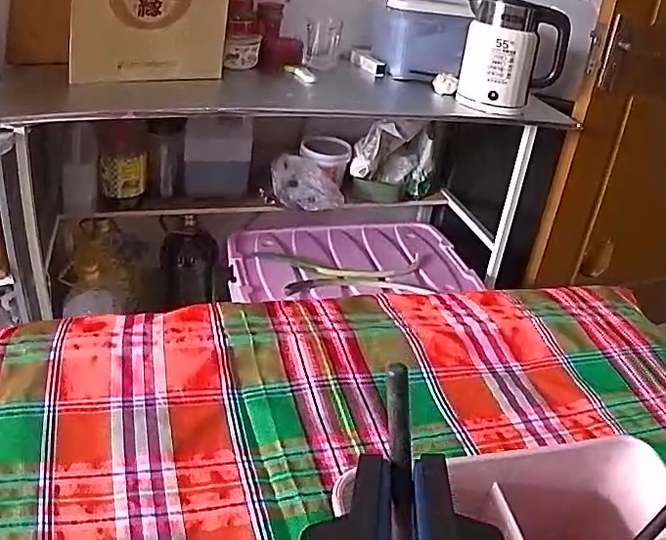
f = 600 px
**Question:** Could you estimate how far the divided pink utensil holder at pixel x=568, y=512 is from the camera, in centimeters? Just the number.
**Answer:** 25.1

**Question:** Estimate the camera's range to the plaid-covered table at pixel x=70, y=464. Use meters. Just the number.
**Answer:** 0.362

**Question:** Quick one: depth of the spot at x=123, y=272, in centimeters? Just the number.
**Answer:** 139.3

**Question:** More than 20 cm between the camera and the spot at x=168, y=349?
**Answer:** yes

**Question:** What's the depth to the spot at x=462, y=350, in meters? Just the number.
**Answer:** 0.510

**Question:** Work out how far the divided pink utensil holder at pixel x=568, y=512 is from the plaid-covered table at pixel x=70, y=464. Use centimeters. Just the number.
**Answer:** 30.9

